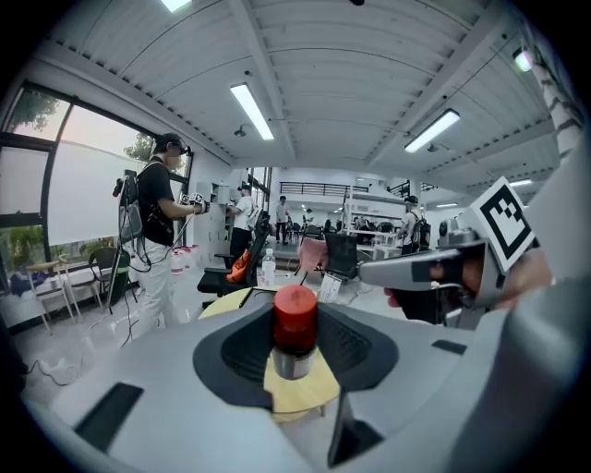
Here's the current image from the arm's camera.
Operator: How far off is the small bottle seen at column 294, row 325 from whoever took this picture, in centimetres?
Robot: Approx. 9.1 cm.
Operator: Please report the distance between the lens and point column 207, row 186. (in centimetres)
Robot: Approx. 250.3 cm.
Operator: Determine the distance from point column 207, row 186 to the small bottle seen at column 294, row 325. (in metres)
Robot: Approx. 3.214 m.
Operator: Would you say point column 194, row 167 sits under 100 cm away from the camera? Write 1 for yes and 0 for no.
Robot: 0
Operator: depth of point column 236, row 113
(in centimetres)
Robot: Approx. 179.7 cm.
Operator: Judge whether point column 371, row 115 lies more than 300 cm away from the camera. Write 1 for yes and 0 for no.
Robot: 0
